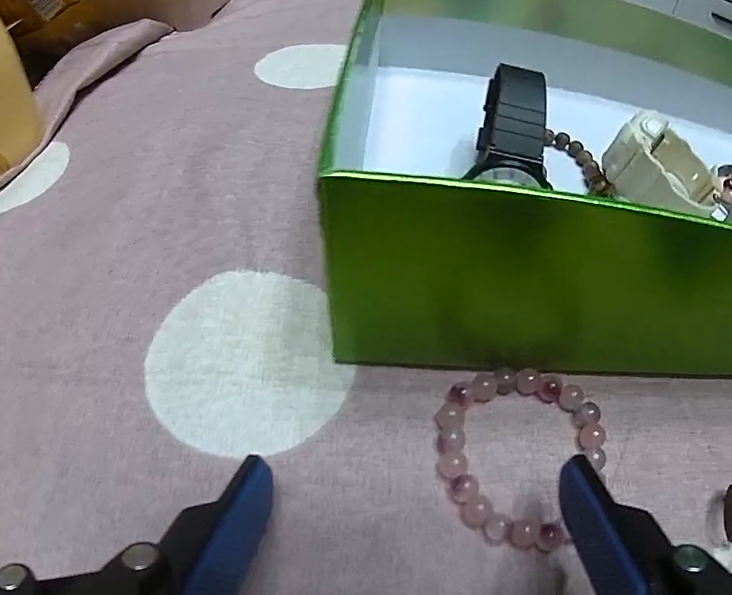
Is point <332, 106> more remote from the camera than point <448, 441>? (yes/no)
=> No
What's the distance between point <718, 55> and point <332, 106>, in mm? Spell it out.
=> Two hundred seventy-five millimetres
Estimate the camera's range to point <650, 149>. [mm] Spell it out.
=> One hundred seventy-eight millimetres
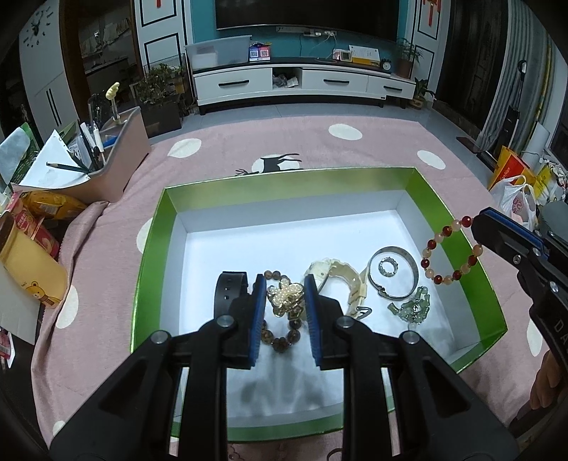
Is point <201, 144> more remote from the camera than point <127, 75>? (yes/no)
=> No
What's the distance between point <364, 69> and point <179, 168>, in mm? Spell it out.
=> One thousand eight hundred forty-five millimetres
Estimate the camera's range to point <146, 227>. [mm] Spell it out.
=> Two hundred forty-eight millimetres
